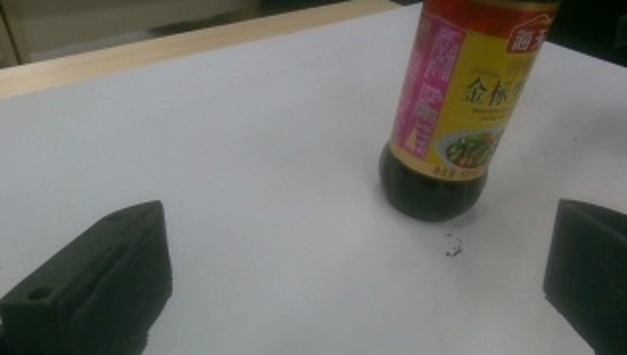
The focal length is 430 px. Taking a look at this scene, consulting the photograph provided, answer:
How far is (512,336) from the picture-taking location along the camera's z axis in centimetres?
20.5

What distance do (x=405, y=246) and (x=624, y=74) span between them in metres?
0.43

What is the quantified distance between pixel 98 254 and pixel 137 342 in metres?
0.02

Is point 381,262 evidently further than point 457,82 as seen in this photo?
Yes

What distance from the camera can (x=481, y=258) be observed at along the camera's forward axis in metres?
0.24

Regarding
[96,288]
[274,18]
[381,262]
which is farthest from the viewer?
[274,18]

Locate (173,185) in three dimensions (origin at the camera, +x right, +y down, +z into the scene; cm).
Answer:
(-8.7, 0.5, 26.8)

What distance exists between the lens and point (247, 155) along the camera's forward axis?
0.30 metres

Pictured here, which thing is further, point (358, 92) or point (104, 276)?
point (358, 92)

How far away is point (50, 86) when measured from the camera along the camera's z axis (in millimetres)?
383

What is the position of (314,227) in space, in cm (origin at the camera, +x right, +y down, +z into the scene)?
(0.1, 2.9, 25.2)

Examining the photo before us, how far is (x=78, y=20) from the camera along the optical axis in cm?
139.1

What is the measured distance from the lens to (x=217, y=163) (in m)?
0.29

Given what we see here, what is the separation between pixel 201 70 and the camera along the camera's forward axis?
0.40 metres

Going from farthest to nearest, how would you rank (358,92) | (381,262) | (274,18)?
(274,18)
(358,92)
(381,262)

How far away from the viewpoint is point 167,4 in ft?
5.24

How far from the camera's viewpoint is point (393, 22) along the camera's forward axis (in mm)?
558

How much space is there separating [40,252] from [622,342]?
0.24 meters

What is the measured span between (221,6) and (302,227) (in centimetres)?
173.4

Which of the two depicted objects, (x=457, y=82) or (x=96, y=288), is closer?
(x=96, y=288)

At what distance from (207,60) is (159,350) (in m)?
0.30

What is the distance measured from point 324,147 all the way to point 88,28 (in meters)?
1.42

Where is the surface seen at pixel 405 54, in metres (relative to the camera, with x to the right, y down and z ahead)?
(0.102, -0.135, 0.478)
